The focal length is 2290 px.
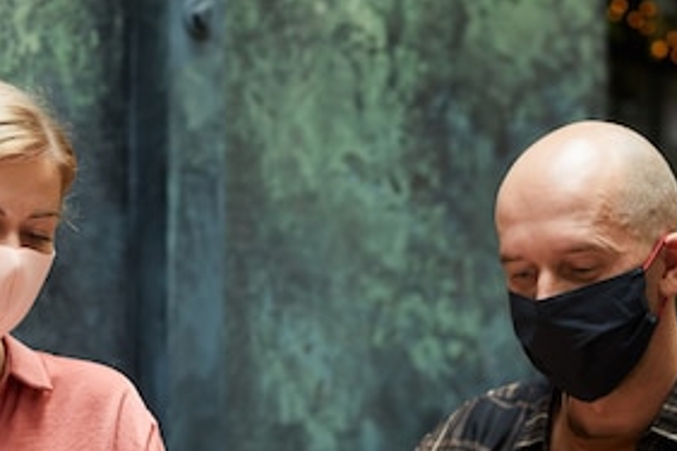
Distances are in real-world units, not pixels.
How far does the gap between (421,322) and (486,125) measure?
0.39 m

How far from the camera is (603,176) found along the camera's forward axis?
110 inches

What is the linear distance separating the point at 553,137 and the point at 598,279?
20cm

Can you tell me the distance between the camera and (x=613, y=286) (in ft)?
9.14

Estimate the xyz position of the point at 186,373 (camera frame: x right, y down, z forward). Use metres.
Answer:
(-0.25, 0.24, 3.77)

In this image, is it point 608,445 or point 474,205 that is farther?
point 474,205

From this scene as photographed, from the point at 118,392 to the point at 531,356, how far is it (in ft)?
1.70

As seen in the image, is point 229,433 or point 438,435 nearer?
point 438,435

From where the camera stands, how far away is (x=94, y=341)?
3.74m

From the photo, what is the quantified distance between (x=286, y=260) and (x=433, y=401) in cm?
40

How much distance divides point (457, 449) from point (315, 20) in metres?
1.15

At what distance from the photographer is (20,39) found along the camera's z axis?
3.69 meters

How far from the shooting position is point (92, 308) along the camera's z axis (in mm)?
3747

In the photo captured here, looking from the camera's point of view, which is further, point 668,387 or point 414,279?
point 414,279

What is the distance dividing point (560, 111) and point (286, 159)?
0.64 m

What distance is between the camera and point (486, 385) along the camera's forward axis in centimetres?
415

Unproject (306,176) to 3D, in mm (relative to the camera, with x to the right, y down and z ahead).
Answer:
(-55, -84, 3921)

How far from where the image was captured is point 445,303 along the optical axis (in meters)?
4.10

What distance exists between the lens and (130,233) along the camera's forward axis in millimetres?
3824

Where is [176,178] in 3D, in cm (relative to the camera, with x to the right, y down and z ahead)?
(-27, -8, 376)

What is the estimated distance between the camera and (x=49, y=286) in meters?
3.67
